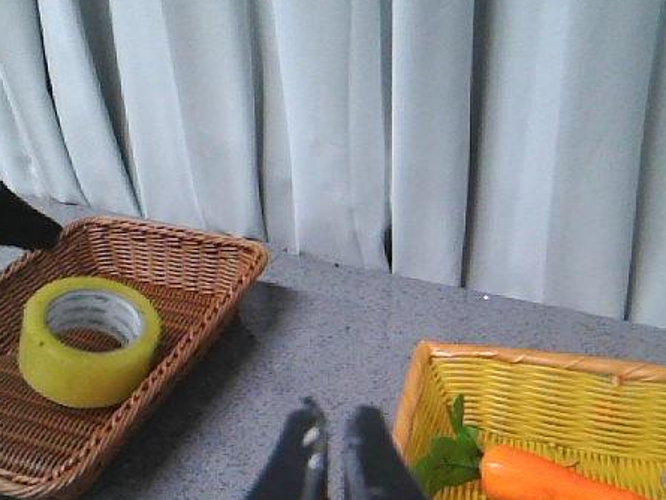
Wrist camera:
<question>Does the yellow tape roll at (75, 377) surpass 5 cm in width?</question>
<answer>Yes</answer>
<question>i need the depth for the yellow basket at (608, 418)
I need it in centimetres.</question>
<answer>Roughly 56.1 cm</answer>
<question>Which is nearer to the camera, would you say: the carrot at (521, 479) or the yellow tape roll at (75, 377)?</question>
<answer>The carrot</answer>
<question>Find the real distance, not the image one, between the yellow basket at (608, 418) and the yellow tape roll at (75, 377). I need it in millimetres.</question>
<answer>Roughly 422 mm</answer>
